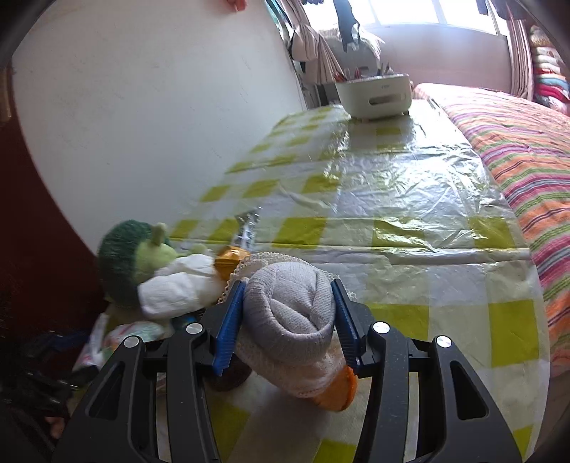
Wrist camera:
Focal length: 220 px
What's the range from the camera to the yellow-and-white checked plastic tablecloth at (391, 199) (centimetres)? 24.5
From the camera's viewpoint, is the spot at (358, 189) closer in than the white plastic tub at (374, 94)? yes
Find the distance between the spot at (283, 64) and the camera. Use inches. 42.5
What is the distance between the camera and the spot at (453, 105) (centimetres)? 49.1
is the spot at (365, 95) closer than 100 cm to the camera yes
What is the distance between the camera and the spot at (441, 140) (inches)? 12.6
